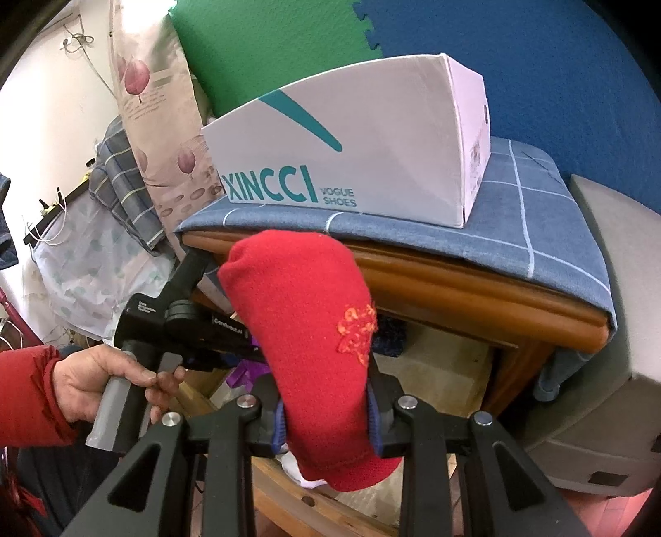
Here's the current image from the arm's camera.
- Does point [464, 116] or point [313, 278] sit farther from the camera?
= point [464, 116]
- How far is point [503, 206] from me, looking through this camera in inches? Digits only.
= 7.1
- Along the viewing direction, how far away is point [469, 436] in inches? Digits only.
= 2.5
